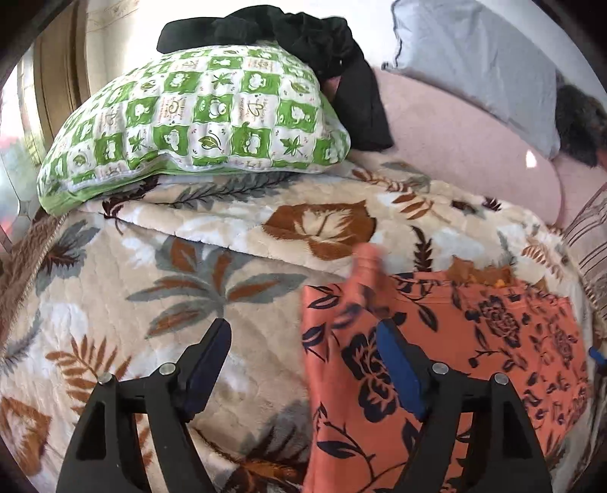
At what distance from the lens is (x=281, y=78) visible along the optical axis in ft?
0.712

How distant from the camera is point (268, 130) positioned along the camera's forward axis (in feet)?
0.764

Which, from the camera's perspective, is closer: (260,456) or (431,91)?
(260,456)

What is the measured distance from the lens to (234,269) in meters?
0.225

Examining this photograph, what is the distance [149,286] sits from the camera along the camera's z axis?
0.199m

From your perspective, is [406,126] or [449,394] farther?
[406,126]

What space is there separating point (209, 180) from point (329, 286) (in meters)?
0.225

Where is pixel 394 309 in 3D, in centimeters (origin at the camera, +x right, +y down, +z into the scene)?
(8.6, 4.5, 20.2)

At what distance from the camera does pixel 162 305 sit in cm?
18.9

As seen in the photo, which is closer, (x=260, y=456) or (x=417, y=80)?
(x=260, y=456)

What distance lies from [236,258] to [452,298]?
23.7 centimetres

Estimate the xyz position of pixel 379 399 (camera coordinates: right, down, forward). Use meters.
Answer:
(0.056, 0.101, 0.141)

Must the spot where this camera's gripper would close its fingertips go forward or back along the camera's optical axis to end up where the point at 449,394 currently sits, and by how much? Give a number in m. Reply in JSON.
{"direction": "back", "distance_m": 0.076}

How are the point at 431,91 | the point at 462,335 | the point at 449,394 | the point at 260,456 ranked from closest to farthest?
the point at 449,394
the point at 260,456
the point at 462,335
the point at 431,91

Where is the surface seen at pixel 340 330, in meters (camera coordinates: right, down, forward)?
(0.029, 0.054, 0.171)

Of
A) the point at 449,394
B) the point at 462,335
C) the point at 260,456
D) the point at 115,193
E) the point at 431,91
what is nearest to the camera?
the point at 449,394

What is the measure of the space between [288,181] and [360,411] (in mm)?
298

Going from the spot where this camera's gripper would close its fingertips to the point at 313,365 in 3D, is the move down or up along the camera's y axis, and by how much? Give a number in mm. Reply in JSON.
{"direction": "down", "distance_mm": 42}

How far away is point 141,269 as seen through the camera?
0.209m

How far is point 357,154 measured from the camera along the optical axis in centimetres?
35.6

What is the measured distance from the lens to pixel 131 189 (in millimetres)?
263

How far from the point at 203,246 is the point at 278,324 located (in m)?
0.119

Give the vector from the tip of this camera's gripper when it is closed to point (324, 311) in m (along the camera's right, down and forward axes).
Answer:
(0.018, 0.006, 0.052)

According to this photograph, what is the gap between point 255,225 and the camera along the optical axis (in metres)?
0.236

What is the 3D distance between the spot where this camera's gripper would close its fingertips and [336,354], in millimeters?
53

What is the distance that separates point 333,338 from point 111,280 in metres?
0.242

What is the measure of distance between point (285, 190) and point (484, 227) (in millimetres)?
354
